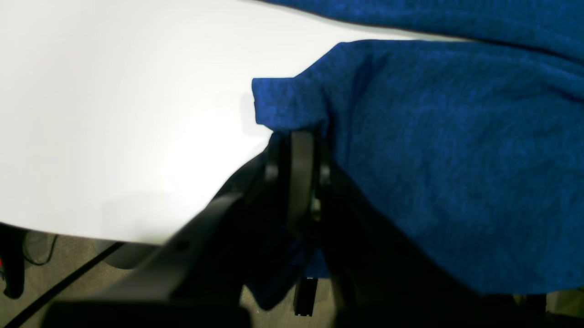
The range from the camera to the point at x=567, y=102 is thirteen centimetres.
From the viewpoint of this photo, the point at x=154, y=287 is five centimetres away.
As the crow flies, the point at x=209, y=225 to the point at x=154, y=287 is two centimetres.
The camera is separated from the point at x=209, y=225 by seven centimetres.
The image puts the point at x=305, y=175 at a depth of ten centimetres.
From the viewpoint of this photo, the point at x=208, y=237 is six centimetres away.
